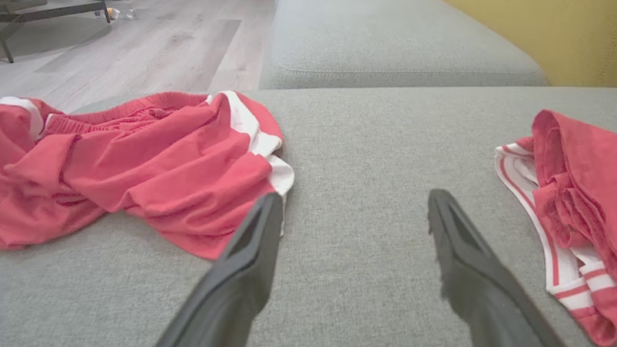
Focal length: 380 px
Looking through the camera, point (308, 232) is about 26.4 cm away.
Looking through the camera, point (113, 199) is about 27.6 cm away.
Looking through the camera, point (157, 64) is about 168.2 cm away.
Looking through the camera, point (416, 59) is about 68.0 cm away.
